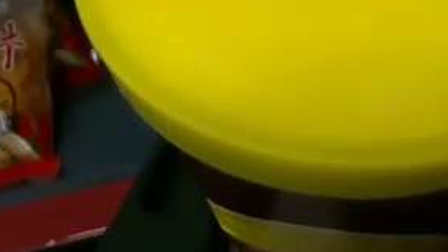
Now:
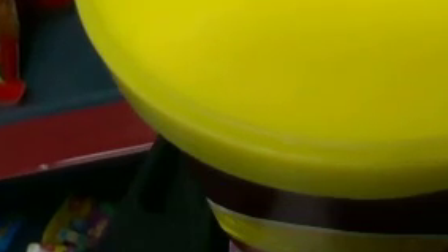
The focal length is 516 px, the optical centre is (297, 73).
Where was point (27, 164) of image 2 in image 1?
[63, 234]
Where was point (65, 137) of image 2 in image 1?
[98, 208]
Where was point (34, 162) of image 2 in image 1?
[69, 232]
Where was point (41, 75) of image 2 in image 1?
[74, 150]
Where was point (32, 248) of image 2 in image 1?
out of view
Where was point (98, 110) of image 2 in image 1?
[129, 182]
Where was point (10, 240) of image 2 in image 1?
out of view
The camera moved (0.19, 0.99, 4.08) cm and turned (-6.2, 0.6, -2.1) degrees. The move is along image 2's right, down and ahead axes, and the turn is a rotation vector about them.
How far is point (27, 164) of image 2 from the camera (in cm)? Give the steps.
Match in image 1: (63, 234)
Lens distortion: small
Without the rotation = (63, 234) rotated by (6.2, -0.6, 2.1) degrees = (58, 167)
Disparity in x = 58 - 27 = 31 px
Pixels from centre = 58 - 297 = -239 px
Depth = (focal length * move right - pixels from centre * move ahead) / disparity = (516 * 0.19 - (-239) * 4.08) / 31 = (98.04 - (-975.12)) / 31 = 1073.16 / 31 = 34.6 cm
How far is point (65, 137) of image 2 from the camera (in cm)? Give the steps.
Match in image 1: (98, 208)
Lens distortion: small
Without the rotation = (98, 208) rotated by (6.2, -0.6, 2.1) degrees = (92, 143)
Disparity in x = 92 - 65 = 27 px
Pixels from centre = 92 - 297 = -205 px
Depth = (focal length * move right - pixels from centre * move ahead) / disparity = (516 * 0.19 - (-205) * 4.08) / 27 = (98.04 - (-836.4)) / 27 = 934.44 / 27 = 34.6 cm
